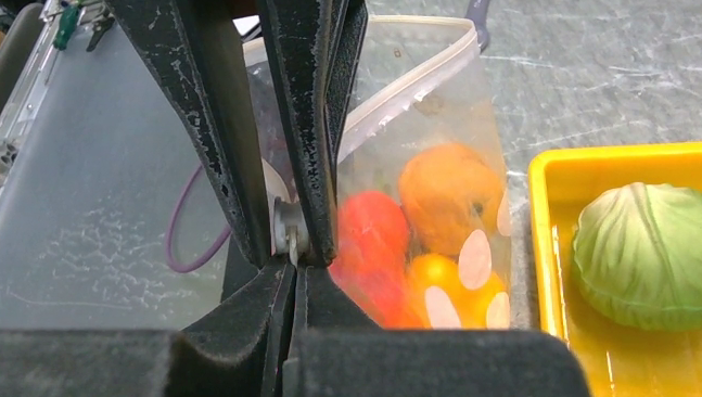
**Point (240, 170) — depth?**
Around 10.8 centimetres

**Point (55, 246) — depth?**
Around 54.3 centimetres

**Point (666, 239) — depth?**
Around 29.4 centimetres

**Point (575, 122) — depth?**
Around 44.5 centimetres

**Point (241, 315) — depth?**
Around 8.5 centimetres

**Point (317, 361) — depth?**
Around 3.2 centimetres

